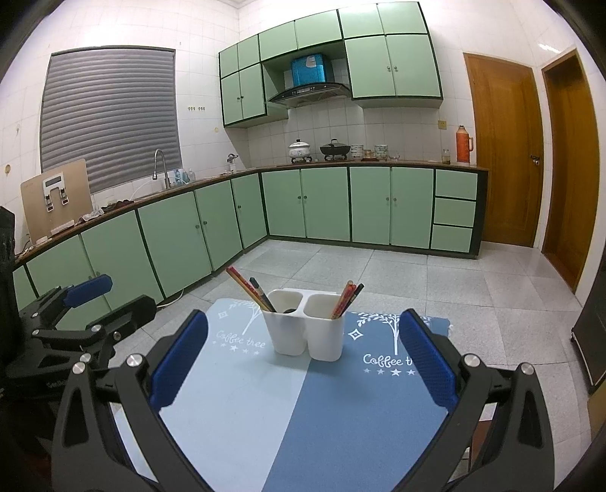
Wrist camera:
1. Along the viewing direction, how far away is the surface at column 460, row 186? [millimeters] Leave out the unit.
1475
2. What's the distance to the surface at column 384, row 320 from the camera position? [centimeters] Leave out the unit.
50.2
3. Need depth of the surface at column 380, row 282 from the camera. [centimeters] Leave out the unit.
155.6
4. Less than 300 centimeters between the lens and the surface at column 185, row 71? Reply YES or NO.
YES.
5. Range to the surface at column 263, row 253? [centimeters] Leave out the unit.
222.6
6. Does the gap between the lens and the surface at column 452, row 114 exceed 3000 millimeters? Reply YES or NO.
NO.
